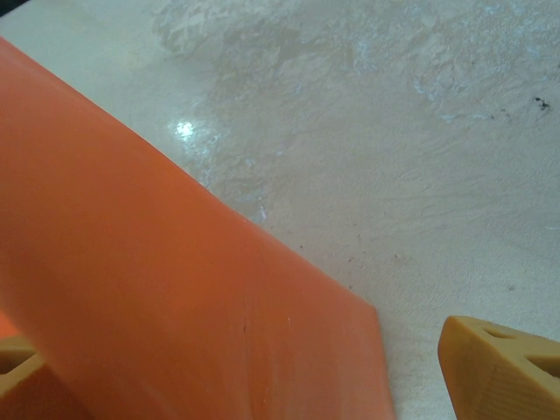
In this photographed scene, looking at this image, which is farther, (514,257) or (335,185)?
(335,185)

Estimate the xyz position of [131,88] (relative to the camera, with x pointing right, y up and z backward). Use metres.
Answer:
(-0.148, 0.120, -0.346)

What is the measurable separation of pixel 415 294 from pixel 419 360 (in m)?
0.04

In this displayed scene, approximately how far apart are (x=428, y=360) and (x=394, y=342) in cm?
1.9

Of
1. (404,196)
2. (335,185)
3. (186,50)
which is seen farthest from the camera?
(186,50)

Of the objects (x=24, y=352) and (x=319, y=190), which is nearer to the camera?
(x=24, y=352)

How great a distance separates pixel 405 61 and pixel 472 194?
0.10m

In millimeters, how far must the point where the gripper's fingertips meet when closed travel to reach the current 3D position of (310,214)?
148

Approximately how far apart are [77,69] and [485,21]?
15.98 inches

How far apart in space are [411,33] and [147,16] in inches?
10.87

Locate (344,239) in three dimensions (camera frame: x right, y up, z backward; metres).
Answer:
(0.043, -0.020, -0.224)

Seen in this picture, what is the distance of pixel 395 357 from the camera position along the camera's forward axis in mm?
196

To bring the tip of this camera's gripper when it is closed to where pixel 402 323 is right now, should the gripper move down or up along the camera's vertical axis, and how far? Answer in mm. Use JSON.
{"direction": "down", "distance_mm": 33}

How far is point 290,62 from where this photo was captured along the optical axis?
274 millimetres

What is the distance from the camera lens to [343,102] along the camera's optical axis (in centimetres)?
24.7

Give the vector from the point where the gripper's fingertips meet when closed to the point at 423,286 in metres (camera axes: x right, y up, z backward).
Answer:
(0.084, -0.012, -0.105)

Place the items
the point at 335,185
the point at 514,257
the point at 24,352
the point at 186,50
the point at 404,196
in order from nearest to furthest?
1. the point at 24,352
2. the point at 514,257
3. the point at 404,196
4. the point at 335,185
5. the point at 186,50

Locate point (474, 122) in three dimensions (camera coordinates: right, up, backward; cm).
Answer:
(12.0, 5.2, -20.8)

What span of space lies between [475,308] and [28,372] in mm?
198

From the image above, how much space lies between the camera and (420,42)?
23.3 centimetres

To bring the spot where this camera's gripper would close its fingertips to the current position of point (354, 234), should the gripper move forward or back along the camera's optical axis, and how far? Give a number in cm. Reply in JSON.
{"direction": "forward", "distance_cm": 12.8}

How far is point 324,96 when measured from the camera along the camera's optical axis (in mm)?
254

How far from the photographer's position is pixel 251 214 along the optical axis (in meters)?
0.26

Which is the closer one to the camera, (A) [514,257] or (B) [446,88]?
(A) [514,257]

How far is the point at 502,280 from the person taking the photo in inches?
7.24

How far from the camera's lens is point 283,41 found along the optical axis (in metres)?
0.28

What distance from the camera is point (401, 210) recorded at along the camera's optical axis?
214 millimetres
